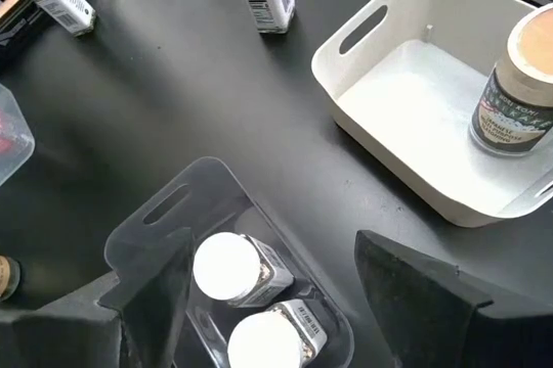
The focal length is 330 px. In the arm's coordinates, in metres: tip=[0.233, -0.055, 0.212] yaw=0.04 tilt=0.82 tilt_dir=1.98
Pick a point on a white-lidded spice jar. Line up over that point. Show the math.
White-lidded spice jar: at (521, 111)
Spot straight below the gripper: (341, 289)
Gap right in the picture ≈ 0.134 m
Gap up in the picture ≈ 0.103 m
Picture right, in the arm's axes = (cos(yaw), sin(yaw)) = (cos(0.04), sin(0.04)) = (0.999, 0.040)
Picture up, in the arm's axes = (-sin(yaw), cos(yaw)) = (-0.040, 0.999)
Move = gap right · picture right + gap up · picture up = 0.134 · (0.999, 0.040) + 0.103 · (-0.040, 0.999) = (0.130, 0.108) m
Goal = tip + move = (0.233, -0.055) + (0.130, 0.108) = (0.363, 0.053) m
Length of the move = √(0.130² + 0.108²) = 0.169 m
Already lined up (within 0.02 m)? 0.169 ≥ 0.02, so no
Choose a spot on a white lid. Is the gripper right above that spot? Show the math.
White lid: at (264, 347)
Spot straight below the gripper: (341, 289)
Gap right in the picture ≈ -0.039 m
Gap up in the picture ≈ -0.039 m
Picture right, in the arm's axes = (cos(yaw), sin(yaw)) = (cos(0.04), sin(0.04)) = (0.999, 0.040)
Picture up, in the arm's axes = (-sin(yaw), cos(yaw)) = (-0.040, 0.999)
Move = gap right · picture right + gap up · picture up = -0.039 · (0.999, 0.040) + (-0.039) · (-0.040, 0.999) = (-0.037, -0.041) m
Goal = tip + move = (0.233, -0.055) + (-0.037, -0.041) = (0.196, -0.096) m
Length of the move = √((-0.037)² + (-0.041)²) = 0.055 m
Lined up (within 0.02 m)? 0.055 ≥ 0.02, so no
